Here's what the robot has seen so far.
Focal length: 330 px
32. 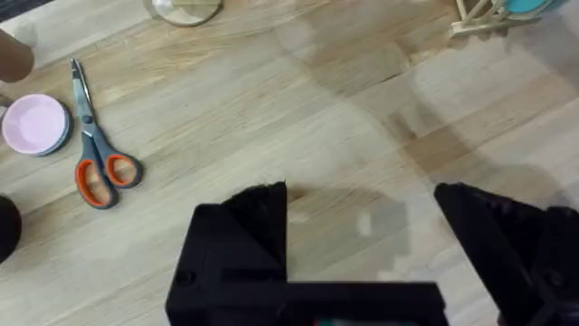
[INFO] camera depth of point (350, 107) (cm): 44.0
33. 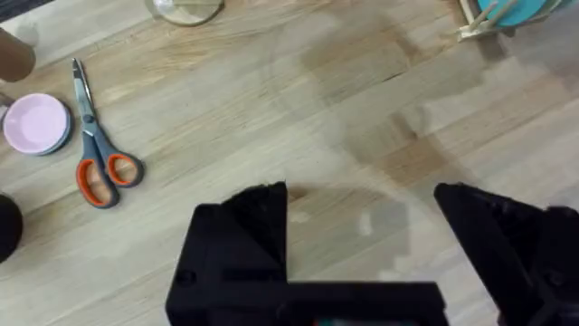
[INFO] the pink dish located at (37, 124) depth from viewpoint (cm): 43.0
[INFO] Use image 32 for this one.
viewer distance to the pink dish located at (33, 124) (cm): 43.0
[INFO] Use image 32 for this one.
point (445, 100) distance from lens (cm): 44.1
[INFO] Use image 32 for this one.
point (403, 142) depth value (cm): 43.1
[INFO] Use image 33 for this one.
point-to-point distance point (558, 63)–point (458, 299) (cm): 34.4
